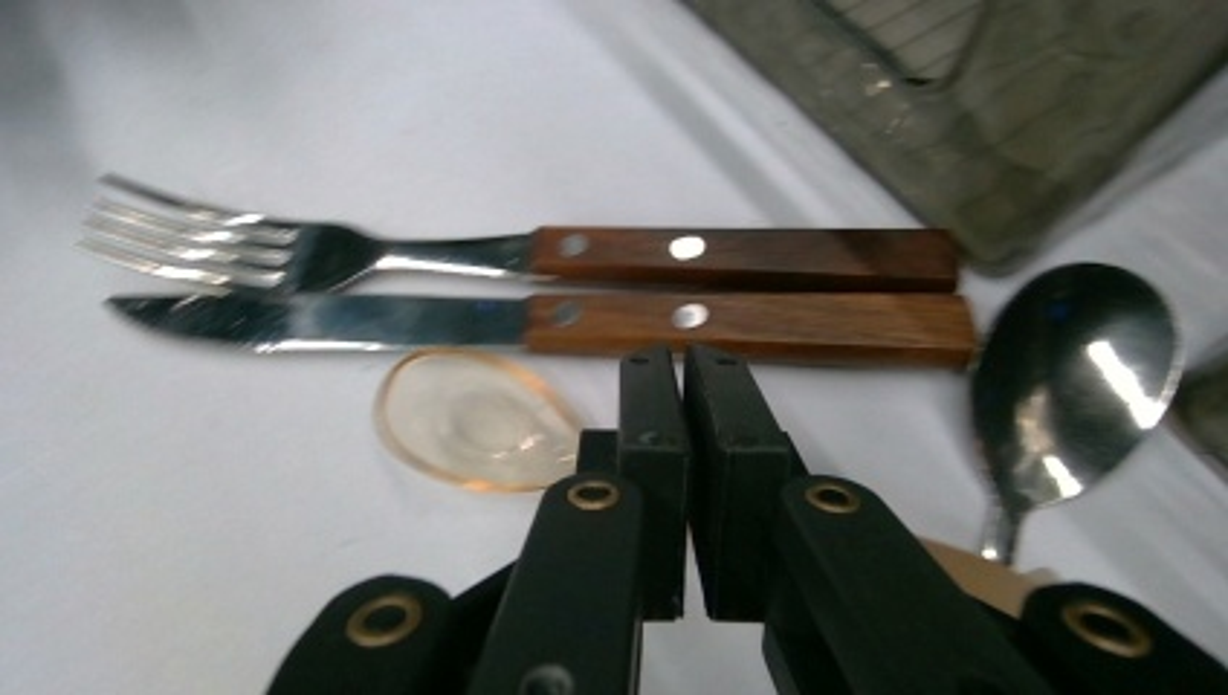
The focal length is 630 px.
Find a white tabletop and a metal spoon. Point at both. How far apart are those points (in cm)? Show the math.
White tabletop: pixel (218, 551), depth ≈ 13.1 cm
Metal spoon: pixel (1070, 377), depth ≈ 11.9 cm
Offset in the image plane ≈ 17.3 cm
Depth offset = 13.1 − 11.9 = 1.2 cm
Total distance = √(offset in the image plane² + depth offset²) = √(17.3² + 1.2²) = 17.3 cm
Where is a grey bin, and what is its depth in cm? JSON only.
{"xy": [1000, 99], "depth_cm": 11.9}
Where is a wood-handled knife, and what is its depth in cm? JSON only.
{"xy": [580, 319], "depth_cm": 13.8}
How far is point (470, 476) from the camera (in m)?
0.134
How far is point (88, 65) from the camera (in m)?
0.201
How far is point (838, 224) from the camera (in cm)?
15.5
